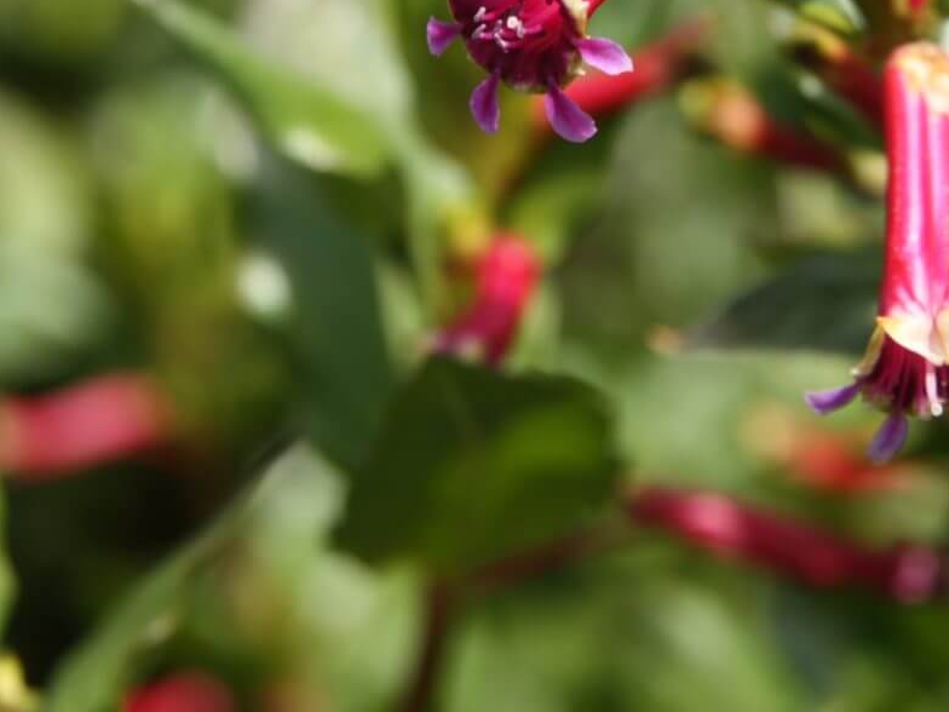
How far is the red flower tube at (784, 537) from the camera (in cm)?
49.1
